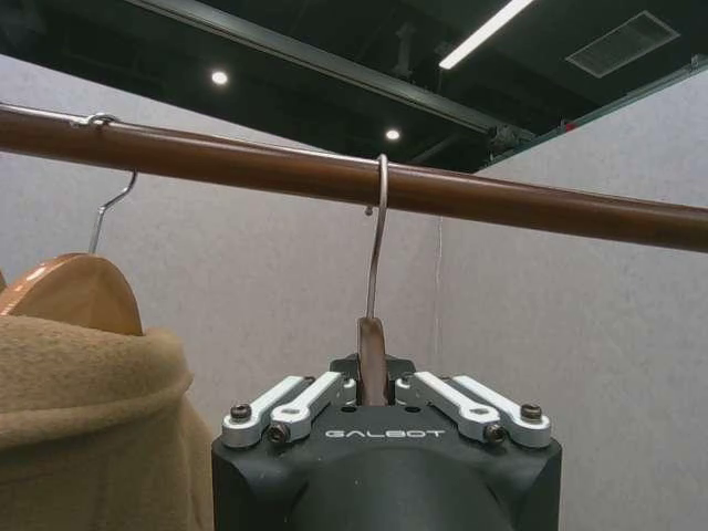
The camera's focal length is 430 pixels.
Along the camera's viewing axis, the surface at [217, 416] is 1.77 m out.
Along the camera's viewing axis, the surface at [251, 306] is 1.88 m out.
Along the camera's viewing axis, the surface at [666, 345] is 1.15 m out.
